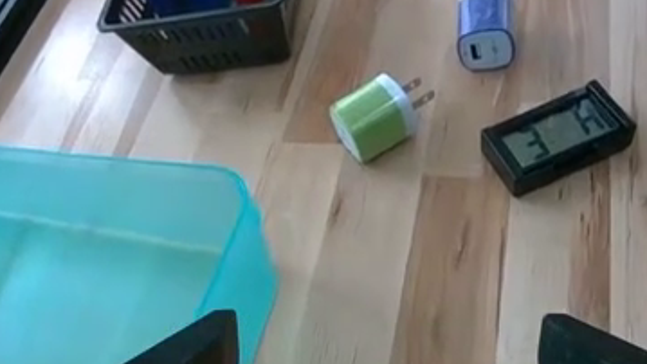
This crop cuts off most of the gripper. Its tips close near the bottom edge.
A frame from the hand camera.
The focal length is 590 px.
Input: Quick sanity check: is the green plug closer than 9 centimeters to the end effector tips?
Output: No
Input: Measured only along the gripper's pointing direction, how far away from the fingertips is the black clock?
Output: About 18.1 centimeters
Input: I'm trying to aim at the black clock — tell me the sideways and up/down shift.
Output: 9.2 centimeters to the right, then 1.1 centimeters up
